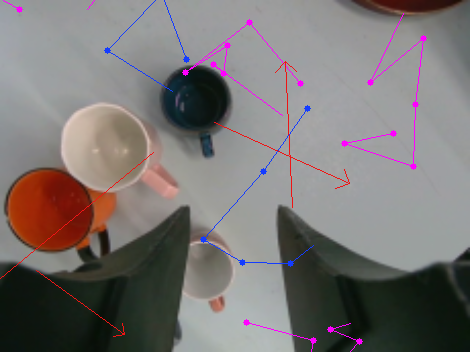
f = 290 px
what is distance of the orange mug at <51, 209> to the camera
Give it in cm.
The depth is 35.7 centimetres.
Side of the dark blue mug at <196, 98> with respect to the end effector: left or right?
I'm going with left.
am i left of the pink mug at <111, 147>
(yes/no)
No
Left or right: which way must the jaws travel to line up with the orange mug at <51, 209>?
Hmm, left.
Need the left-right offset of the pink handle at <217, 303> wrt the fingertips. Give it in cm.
From here, 2.2 centimetres to the left.
